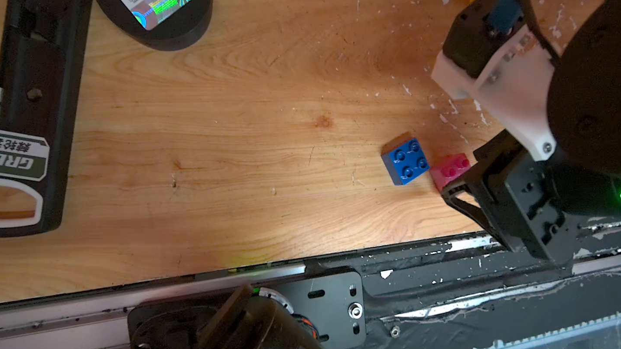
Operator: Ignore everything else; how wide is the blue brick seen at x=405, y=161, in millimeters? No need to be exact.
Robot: about 36 mm
